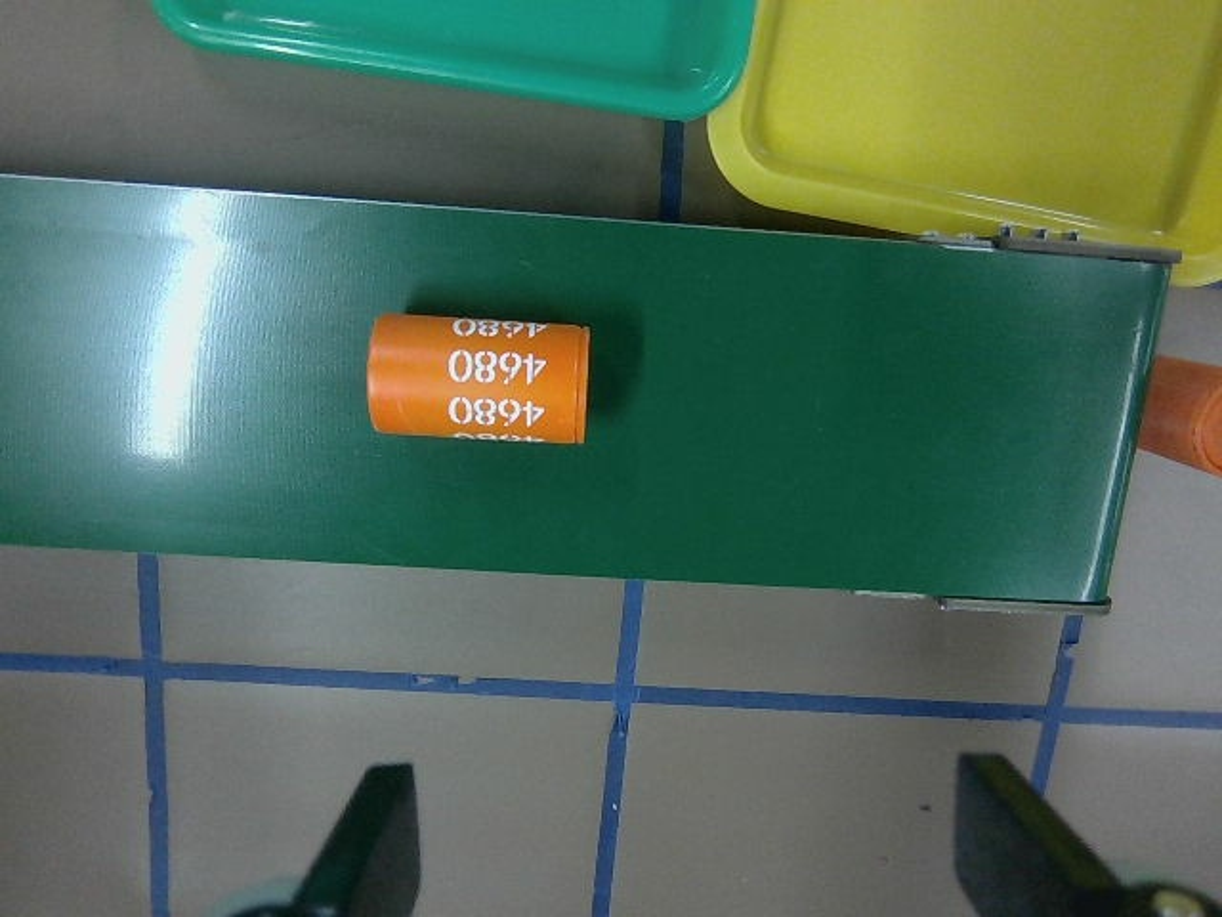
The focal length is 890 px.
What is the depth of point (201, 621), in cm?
45.4
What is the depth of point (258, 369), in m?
0.36
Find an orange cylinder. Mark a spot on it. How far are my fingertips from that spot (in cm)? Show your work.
Where the fingertips would meet: at (680, 778), depth ≈ 16.0 cm
Orange cylinder: at (447, 377), depth ≈ 32.3 cm
Ahead = object depth - fingertip depth = 32.3 - 16.0 = 16.3 cm
Right of the fingertips ≈ -7.3 cm
Down from the fingertips ≈ -8.7 cm
Distance = sqrt(ahead^2 + right^2 + down^2) = sqrt(16.3^2 + (-7.3)^2 + (-8.7)^2) = 19.9 cm
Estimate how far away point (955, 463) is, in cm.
37.7
